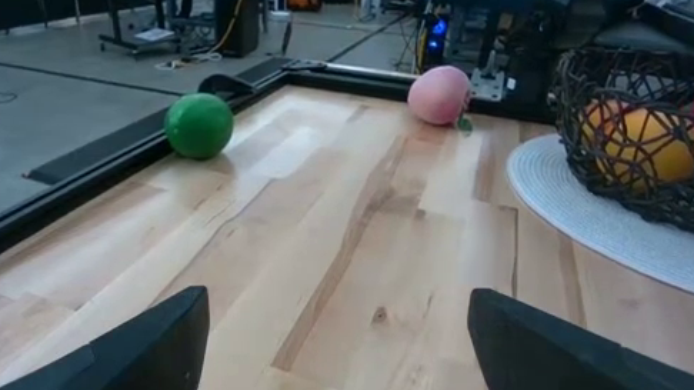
sideways and vertical correction to aim the gripper at the basket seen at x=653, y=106? Reply in plain English. In the wrist camera view, aligning the jaws with the basket takes a move of 28.6 cm right and 1.9 cm up.
How far is the fingertip position from the yellow fruit seen at x=653, y=150? Reply in plain English. The gap between the jaw tips and the yellow fruit seen at x=653, y=150 is about 42.5 cm.
How far in front of the end effector tip, along its axis, is the basket? Reply in plain English. The approach depth from the fingertips to the basket is about 30.0 cm.
